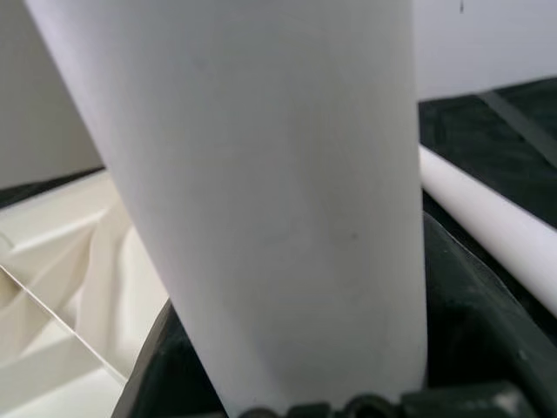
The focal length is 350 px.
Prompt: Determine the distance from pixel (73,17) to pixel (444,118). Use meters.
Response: 0.480

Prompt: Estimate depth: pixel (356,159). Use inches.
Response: 2.0

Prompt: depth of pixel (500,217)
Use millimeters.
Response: 249

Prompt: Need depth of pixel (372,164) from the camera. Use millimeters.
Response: 51

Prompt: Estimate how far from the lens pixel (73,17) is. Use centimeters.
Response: 4.5

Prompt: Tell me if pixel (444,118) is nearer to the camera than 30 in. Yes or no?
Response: yes

